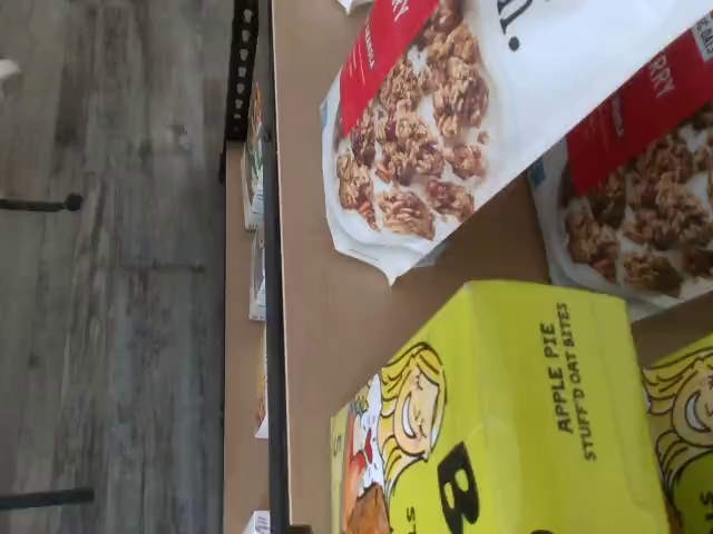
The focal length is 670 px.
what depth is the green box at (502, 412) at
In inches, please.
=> about 6.4 in
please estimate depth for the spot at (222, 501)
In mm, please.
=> about 962 mm
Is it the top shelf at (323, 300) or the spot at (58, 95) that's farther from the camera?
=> the spot at (58, 95)
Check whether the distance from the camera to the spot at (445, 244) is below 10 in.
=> nope
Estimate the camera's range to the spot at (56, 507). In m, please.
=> about 0.911 m
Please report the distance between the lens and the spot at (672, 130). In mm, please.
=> about 296 mm
